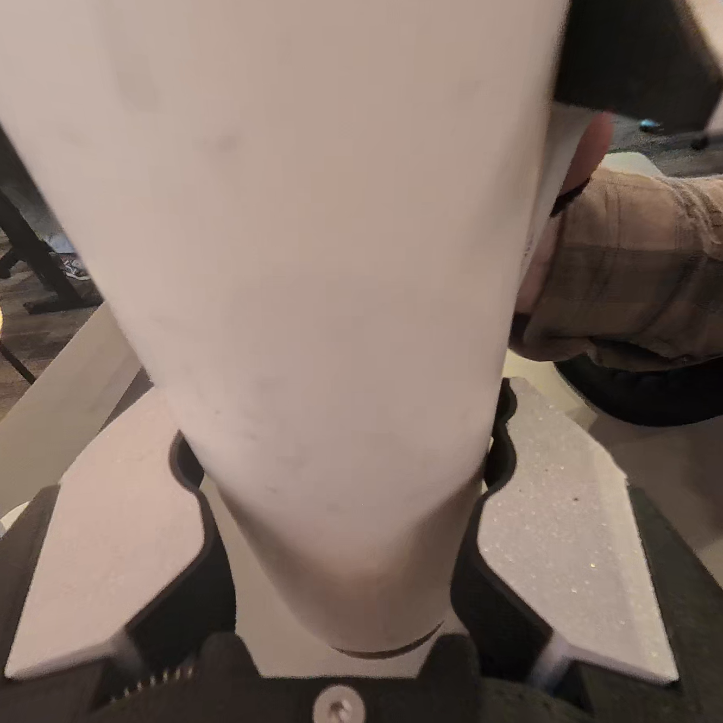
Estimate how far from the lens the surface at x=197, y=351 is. 63 mm
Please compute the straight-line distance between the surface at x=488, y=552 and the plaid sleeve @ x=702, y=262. 254 mm
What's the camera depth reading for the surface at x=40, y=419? 443 mm
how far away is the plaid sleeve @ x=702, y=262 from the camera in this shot 249 mm
